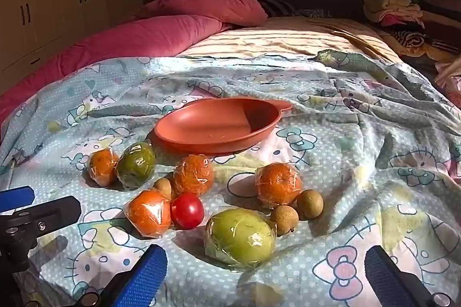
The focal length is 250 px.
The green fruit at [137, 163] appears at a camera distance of 0.219 m.
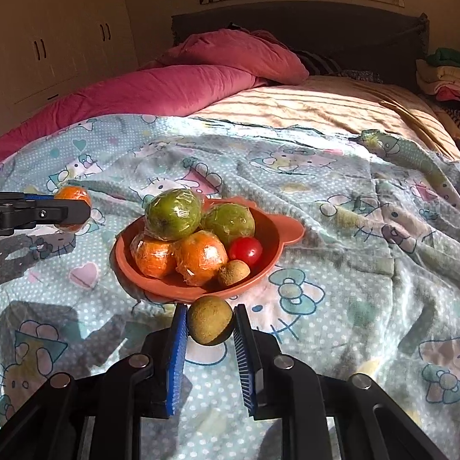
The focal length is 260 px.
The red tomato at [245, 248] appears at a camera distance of 0.204 m.
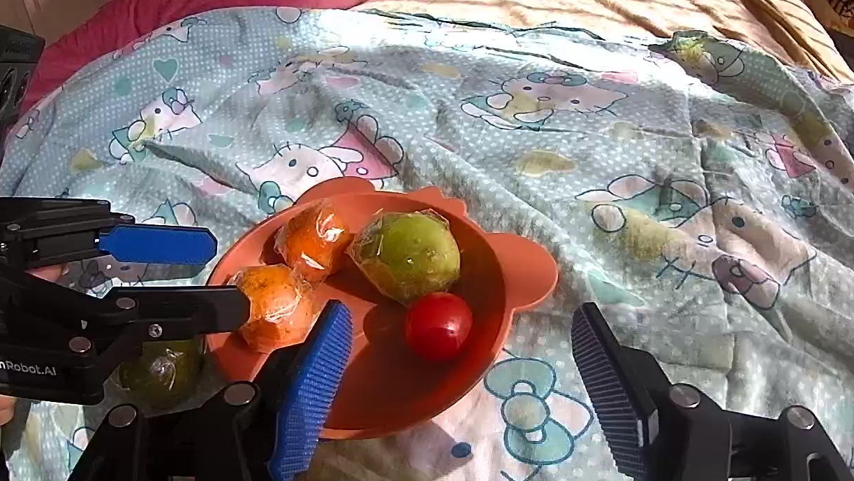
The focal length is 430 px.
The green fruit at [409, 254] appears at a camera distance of 0.181 m.
